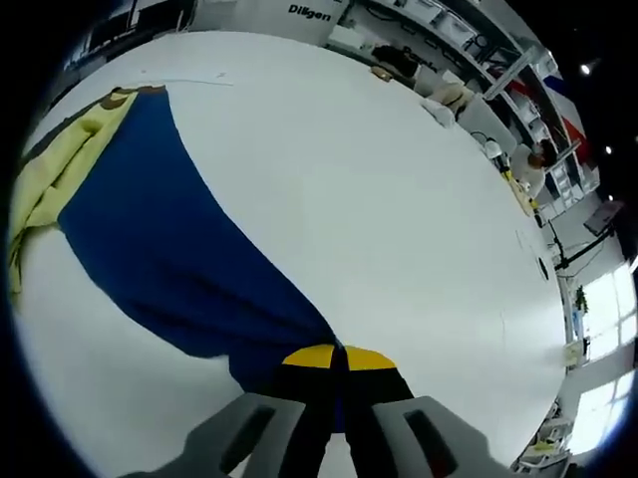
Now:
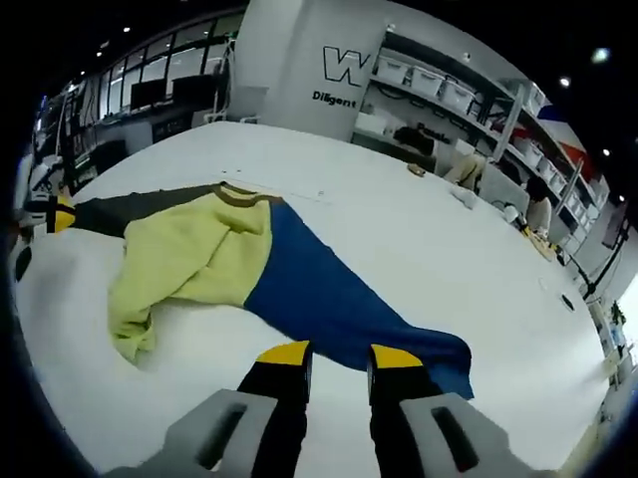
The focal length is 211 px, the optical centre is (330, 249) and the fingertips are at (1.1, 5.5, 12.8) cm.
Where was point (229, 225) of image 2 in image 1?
[91, 132]
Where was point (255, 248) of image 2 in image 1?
[91, 151]
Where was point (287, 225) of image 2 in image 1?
[146, 119]
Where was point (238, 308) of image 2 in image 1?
[58, 229]
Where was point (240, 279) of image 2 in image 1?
[66, 192]
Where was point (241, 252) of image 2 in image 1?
[81, 161]
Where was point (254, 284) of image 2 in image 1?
[71, 195]
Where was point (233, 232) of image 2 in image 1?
[91, 139]
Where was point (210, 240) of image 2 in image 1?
[67, 154]
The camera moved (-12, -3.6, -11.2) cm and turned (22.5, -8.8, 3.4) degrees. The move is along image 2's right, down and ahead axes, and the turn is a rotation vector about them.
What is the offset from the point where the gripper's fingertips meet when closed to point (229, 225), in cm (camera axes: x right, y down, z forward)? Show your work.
Match in image 1: (91, 132)
Lens distortion: too large to triangulate
Depth ~ 27.5 cm
Right of the camera ~ -14.3 cm
Down from the camera ~ -3.4 cm
Offset = (right, down, depth) - fingertips = (-14.3, -3.4, 27.5) - (1.1, 5.5, 12.8) = (-15.4, -8.9, 14.7) cm
Would closing now pinch that exact spot? no
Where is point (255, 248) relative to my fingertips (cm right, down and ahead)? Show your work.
Match in image 1: (91, 151)
Lens distortion: too large to triangulate
Depth ~ 24.9 cm
Right of the camera ~ -9.2 cm
Down from the camera ~ -0.1 cm
Offset = (right, down, depth) - fingertips = (-9.2, -0.1, 24.9) - (1.1, 5.5, 12.8) = (-10.3, -5.6, 12.1) cm
Would closing now pinch that exact spot? no
